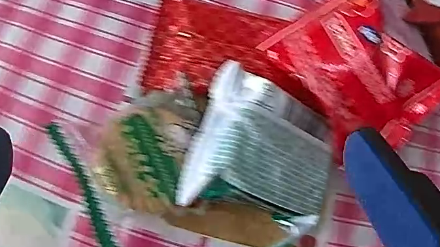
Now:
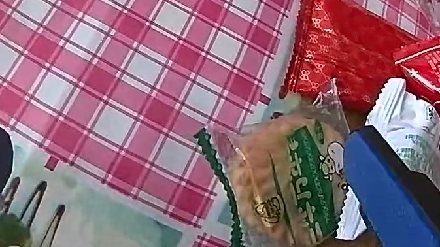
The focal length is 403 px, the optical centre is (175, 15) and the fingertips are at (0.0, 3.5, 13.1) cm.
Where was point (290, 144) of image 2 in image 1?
[123, 128]
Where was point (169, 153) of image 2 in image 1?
[53, 148]
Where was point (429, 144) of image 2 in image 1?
[265, 116]
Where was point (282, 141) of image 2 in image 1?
[116, 127]
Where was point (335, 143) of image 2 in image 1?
[174, 125]
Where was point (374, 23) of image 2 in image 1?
[235, 18]
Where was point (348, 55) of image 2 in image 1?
[202, 51]
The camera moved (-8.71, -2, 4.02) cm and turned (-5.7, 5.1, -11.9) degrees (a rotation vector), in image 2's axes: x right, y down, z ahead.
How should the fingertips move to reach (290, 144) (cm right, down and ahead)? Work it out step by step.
Same point in image 1: (123, 128)
Lens distortion: large, but it mostly cancels out here
Corrected for the turn = (123, 128) rotated by (5.7, -5.1, 11.9) degrees = (70, 71)
Parallax in x = 70 − 290 = -220 px
Pixels from centre = 70 − 175 = -105 px
Depth = (focal length × move right − pixels from centre × move ahead) / parallax = (403 × (-8.71) − (-105) × 4.02) / (-220) = (-3510.13 − (-422.1)) / (-220) = -3088.03 / (-220) = 14.0 cm
Right of the camera ≈ 4.3 cm
Down from the camera ≈ 4.8 cm
Offset = (right, down, depth) − fingertips = (4.3, 4.8, 14.0) − (0.0, 3.5, 13.1) = (4.3, 1.3, 0.9) cm
Between the fingers? maybe
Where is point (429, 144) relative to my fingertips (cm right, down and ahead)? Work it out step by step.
Same point in image 1: (265, 116)
Lens distortion: too large to triangulate
Estimated depth ≈ 13.3 cm
Right of the camera ≈ 10.3 cm
Down from the camera ≈ 5.2 cm
Offset = (right, down, depth) − fingertips = (10.3, 5.2, 13.3) − (0.0, 3.5, 13.1) = (10.3, 1.7, 0.2) cm
Between the fingers? no
